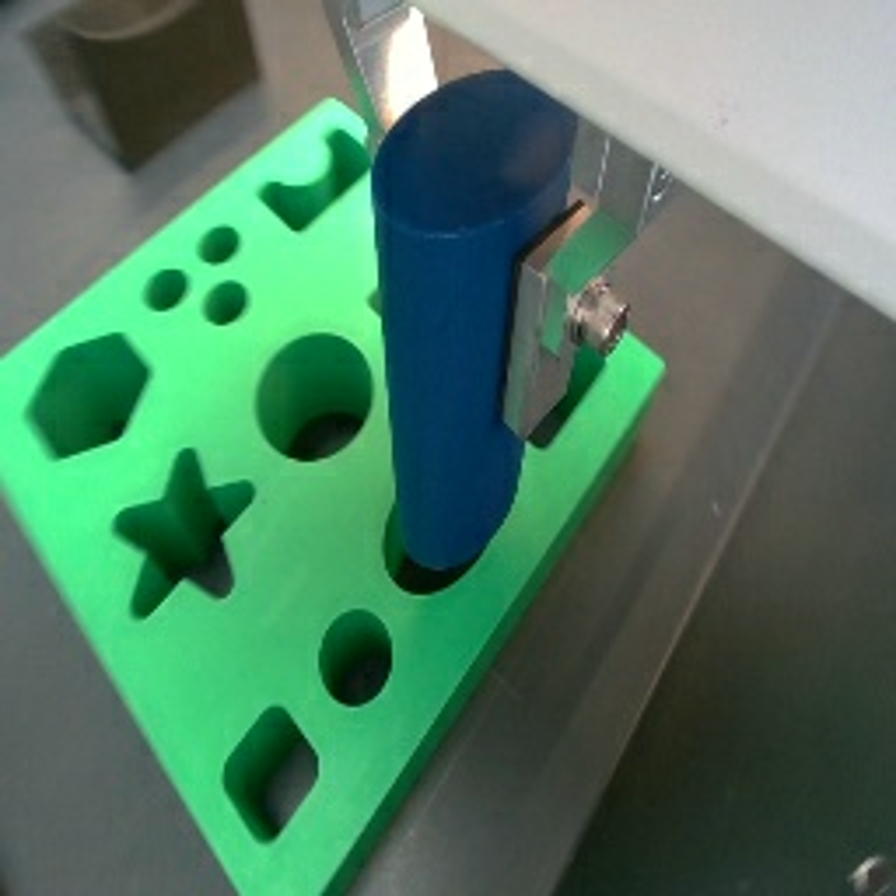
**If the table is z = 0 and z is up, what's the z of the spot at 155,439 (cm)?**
5.0

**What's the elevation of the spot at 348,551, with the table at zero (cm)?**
4.9

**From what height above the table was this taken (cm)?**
24.8

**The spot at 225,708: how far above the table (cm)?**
4.9

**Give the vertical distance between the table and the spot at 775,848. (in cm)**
8.6

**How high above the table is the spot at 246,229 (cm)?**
5.0

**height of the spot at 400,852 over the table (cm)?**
0.0

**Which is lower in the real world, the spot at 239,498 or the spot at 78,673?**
spot at 78,673

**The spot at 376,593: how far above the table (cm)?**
4.9

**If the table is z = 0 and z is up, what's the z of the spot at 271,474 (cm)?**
4.9

